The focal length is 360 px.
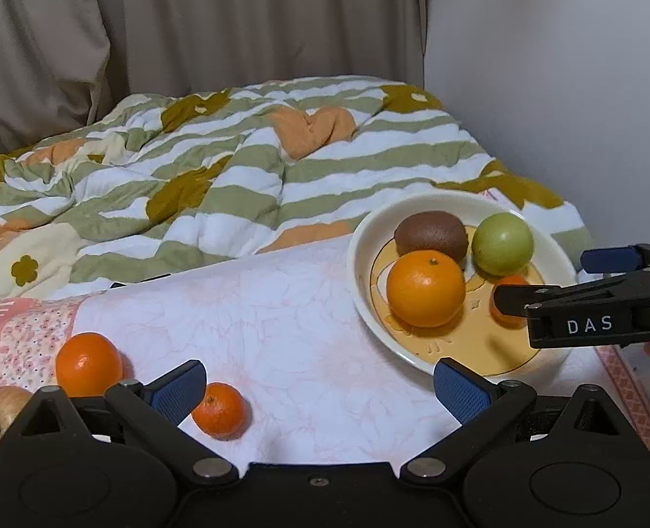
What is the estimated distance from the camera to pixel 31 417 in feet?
0.217

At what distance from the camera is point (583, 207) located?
0.680 meters

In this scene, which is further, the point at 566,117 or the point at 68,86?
the point at 68,86

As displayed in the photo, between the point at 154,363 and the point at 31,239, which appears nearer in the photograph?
the point at 154,363

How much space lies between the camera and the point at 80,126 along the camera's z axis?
1053 millimetres

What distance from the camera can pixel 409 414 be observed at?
22.4 cm

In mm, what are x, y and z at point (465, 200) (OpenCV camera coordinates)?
(135, -62, 329)

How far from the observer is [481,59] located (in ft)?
2.838

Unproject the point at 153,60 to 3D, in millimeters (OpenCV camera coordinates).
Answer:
(-600, -728, 1037)

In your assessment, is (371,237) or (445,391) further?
(371,237)

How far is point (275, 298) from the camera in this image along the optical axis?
29.5cm

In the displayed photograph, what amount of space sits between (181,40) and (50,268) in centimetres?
92.9

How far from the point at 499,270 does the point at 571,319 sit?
0.149 metres

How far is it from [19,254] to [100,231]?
0.202 meters

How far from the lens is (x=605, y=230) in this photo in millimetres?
624

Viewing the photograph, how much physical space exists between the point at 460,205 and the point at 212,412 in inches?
11.01

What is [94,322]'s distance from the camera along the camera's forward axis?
279mm

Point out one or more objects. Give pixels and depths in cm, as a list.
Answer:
- small mandarin (220, 410): 20.4 cm
- cloth (272, 321): 27.9 cm
